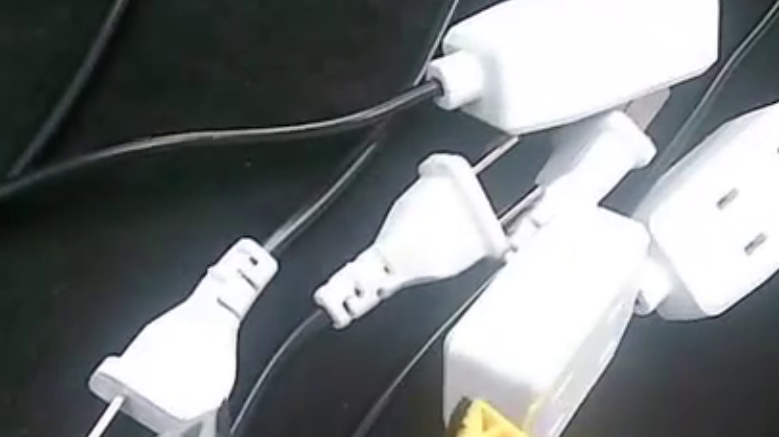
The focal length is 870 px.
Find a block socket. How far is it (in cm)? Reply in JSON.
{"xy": [739, 209], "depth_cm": 18.8}
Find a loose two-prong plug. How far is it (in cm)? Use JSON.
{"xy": [173, 370], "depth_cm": 15.1}
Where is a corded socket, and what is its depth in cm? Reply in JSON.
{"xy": [586, 46], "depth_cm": 16.7}
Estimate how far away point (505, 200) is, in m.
0.18
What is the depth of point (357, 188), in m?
0.18
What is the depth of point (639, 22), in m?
0.17
